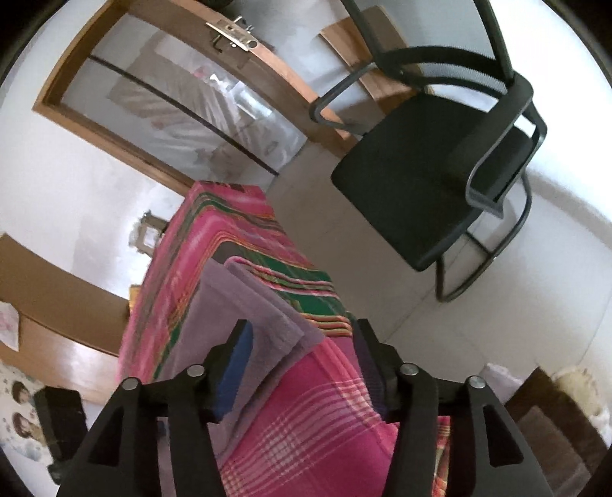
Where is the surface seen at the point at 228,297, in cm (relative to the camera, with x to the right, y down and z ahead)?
(-5.5, 2.4, 16.1)

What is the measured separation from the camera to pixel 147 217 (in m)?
1.217

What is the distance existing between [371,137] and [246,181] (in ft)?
4.349

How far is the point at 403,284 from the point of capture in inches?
31.60

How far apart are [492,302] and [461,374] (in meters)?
0.240

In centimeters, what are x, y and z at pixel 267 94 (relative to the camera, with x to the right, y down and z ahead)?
(-22.1, -97.9, 110.6)

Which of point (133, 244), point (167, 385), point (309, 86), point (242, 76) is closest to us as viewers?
point (167, 385)

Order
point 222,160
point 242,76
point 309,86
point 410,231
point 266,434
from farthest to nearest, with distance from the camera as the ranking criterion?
point 222,160 > point 242,76 > point 309,86 > point 410,231 > point 266,434

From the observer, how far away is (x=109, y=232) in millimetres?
1163

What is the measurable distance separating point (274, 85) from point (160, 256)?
0.776 m

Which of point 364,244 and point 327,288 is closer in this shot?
point 327,288

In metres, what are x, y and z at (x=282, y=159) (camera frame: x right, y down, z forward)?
(-0.183, -0.828, 1.759)

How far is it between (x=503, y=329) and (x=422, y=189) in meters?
0.504

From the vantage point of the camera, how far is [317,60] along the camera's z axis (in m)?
0.780

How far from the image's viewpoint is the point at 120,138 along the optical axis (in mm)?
1035

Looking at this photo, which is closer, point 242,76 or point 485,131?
point 485,131

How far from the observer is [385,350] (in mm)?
87

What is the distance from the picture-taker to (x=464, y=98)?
0.444m

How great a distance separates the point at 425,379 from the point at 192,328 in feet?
0.560

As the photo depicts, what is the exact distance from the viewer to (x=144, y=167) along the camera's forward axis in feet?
3.578

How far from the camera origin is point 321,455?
80 millimetres

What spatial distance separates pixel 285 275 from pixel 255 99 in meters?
1.685

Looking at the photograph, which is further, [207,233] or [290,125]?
[290,125]
